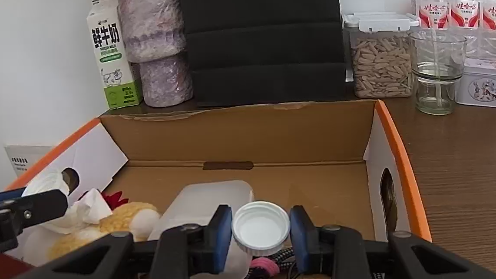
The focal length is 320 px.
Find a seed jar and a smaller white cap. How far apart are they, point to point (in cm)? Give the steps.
Seed jar: pixel (382, 59), depth ≈ 45.3 cm
Smaller white cap: pixel (261, 225), depth ≈ 13.5 cm
Difference across the image ≈ 23.7 cm
Depth difference = 45.3 − 13.5 = 31.8 cm
Straight-line distance = √(difference across the image² + depth difference²) = √(23.7² + 31.8²) = 39.7 cm
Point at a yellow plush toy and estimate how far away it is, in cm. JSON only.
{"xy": [121, 216], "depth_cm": 20.9}
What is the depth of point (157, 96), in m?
0.578
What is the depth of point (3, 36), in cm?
74.8
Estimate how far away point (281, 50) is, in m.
0.481
